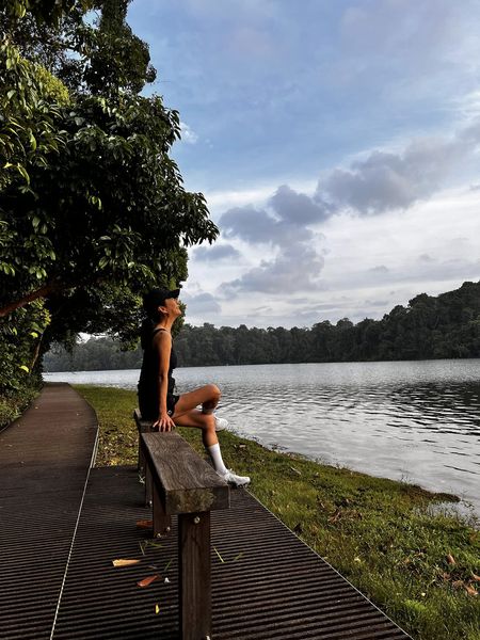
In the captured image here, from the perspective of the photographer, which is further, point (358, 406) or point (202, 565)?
point (358, 406)

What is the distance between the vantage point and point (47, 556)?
3721 mm

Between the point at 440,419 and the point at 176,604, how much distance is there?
17.4 meters

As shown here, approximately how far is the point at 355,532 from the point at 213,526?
5.43 ft

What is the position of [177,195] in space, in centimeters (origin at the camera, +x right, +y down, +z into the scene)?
(-107, -214, 796)

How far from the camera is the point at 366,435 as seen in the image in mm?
14797

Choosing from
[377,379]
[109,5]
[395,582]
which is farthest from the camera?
[377,379]

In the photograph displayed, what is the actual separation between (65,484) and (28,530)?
1541 millimetres

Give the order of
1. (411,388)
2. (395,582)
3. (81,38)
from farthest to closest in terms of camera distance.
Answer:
(411,388)
(81,38)
(395,582)

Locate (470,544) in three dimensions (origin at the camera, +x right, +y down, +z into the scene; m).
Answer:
(2.53, 2.46, 5.07)

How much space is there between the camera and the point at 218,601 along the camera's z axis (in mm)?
2975

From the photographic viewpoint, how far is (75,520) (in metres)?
4.49

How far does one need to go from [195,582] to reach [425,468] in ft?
30.7

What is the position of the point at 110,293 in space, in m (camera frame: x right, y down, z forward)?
(-4.71, -0.95, 16.83)

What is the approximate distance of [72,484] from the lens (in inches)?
228

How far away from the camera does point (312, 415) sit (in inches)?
785

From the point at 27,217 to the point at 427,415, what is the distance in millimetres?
17612

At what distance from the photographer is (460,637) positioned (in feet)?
9.30

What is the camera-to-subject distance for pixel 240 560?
3555 mm

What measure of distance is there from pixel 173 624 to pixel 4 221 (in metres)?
5.77

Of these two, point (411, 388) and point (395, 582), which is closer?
point (395, 582)

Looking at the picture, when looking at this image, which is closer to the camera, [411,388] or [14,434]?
[14,434]

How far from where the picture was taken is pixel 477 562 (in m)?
4.38
